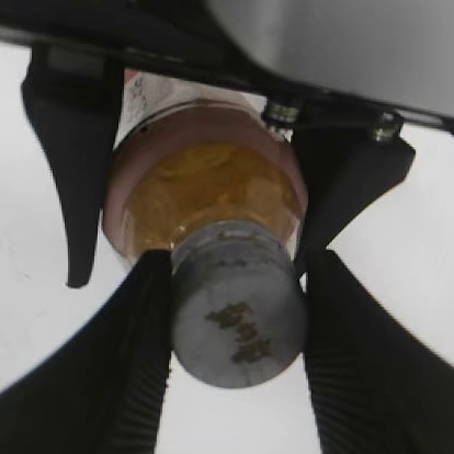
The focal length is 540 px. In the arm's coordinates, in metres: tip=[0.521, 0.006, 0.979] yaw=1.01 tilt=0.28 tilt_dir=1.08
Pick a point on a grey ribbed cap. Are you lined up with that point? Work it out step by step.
Grey ribbed cap: at (238, 317)
Going straight down, the gripper lands at: (241, 294)
Offset right in the image ≈ -0.006 m
Offset up in the image ≈ 0.010 m (measured parallel to the ground, though from here the point appears below the landing spot)
Image right, in the arm's axes = (cos(yaw), sin(yaw)) = (cos(1.01), sin(1.01)) = (0.532, 0.847)
Image up, in the arm's axes = (-sin(yaw), cos(yaw)) = (-0.847, 0.532)
Move = offset right × image right + offset up × image up = -0.006 × (0.532, 0.847) + 0.010 × (-0.847, 0.532) = (-0.012, 0.000) m
Goal = tip + move = (0.521, 0.006) + (-0.012, 0.000) = (0.509, 0.006) m
Distance to move = √((-0.012)² + 0.000²) = 0.012 m
Lined up (within 0.02 m)? 0.012 < 0.02, so yes
